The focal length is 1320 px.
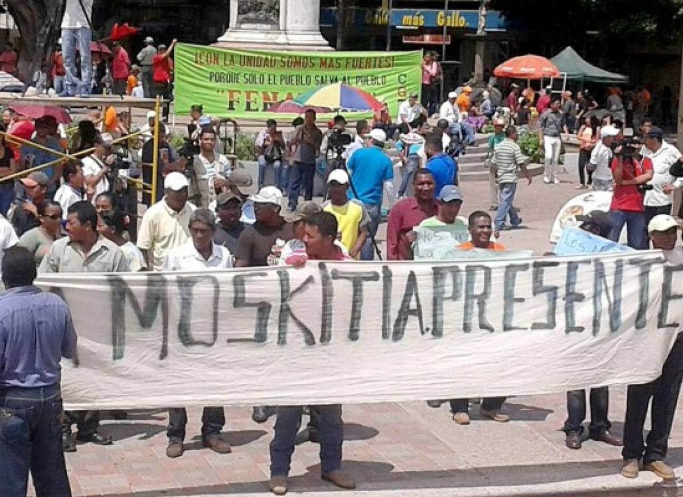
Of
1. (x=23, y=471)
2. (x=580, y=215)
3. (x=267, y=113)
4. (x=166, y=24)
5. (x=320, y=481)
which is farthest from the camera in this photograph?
(x=166, y=24)

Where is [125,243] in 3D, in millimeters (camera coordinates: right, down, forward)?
(-1521, -38, 9273)

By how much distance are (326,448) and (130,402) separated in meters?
1.14

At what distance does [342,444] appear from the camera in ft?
26.0

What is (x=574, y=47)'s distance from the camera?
45469 mm

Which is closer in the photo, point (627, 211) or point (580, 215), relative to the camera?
point (580, 215)

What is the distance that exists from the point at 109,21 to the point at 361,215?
1473 inches

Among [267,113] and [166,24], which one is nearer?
[267,113]

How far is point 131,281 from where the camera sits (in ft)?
24.2

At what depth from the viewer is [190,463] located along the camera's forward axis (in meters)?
7.91

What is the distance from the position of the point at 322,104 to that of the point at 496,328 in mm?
12377

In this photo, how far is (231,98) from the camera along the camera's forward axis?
790 inches

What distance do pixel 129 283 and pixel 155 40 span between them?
4123 centimetres

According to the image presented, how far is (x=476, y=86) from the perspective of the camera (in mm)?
39688

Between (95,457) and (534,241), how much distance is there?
10.6 metres

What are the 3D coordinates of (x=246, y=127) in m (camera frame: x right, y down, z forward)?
(-1.80, -2.28, 24.88)

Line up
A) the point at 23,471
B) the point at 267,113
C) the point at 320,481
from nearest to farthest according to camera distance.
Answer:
the point at 23,471 → the point at 320,481 → the point at 267,113

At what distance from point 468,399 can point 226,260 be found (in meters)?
1.95

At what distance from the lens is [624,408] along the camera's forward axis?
965 centimetres

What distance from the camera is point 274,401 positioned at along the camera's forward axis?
7.44 metres

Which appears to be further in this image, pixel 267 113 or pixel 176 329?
pixel 267 113

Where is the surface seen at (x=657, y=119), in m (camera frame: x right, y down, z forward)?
(10.42, -4.26, 43.47)

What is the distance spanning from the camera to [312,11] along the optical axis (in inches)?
1058
